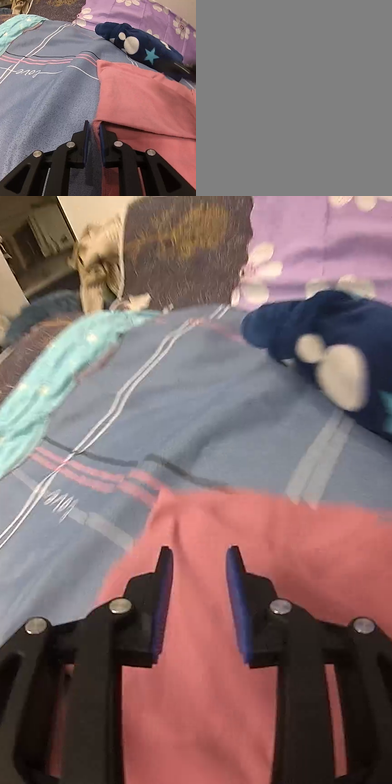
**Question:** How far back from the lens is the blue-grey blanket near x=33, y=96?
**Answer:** 5.5in.

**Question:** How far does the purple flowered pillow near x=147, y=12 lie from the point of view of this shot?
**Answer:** 24.1in.

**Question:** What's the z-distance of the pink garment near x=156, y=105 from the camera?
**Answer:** 6.2in.

